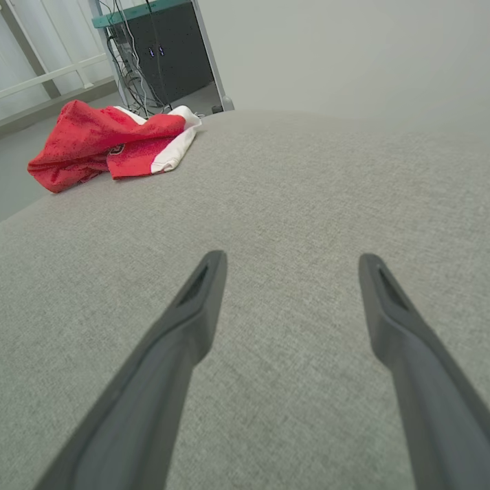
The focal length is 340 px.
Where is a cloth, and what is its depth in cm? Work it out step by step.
Pixel: (103, 139)
Edges: (41, 151), (199, 120)
Apparent span = √((199 - 41)² + (151 - 120)²) = 161 px
Physical span ≈ 18.6 cm
Distance from the camera = focal length × physical span / apparent span = 340 × 18.6 / 161 = 39.3 cm
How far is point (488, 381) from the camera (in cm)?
13.7
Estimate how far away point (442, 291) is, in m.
0.176
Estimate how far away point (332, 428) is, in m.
0.137
